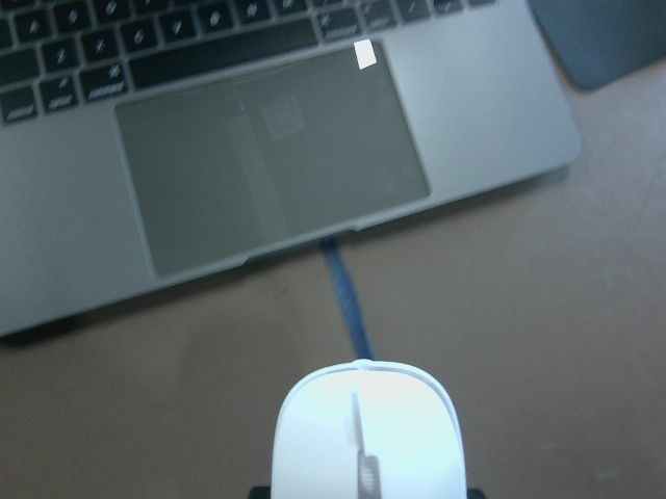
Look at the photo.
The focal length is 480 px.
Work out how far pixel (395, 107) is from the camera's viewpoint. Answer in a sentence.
The distance between the camera and pixel (395, 107) comes out to 24.8 centimeters.
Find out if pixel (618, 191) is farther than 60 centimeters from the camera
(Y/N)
N
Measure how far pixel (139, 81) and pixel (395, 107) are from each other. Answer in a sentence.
The actual distance between pixel (139, 81) and pixel (395, 107) is close to 12.8 centimeters.
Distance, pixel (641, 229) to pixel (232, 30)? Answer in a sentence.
The segment joining pixel (641, 229) and pixel (232, 30) has a length of 23.8 centimeters.
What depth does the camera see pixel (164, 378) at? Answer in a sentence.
In camera coordinates, pixel (164, 378) has a depth of 22.2 centimeters.
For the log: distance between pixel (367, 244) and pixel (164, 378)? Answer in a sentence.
The direct distance between pixel (367, 244) and pixel (164, 378) works out to 11.5 centimeters.
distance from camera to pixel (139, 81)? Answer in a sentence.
The depth of pixel (139, 81) is 23.7 centimeters.
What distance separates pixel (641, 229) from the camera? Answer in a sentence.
The range from the camera to pixel (641, 229) is 25.8 centimeters.
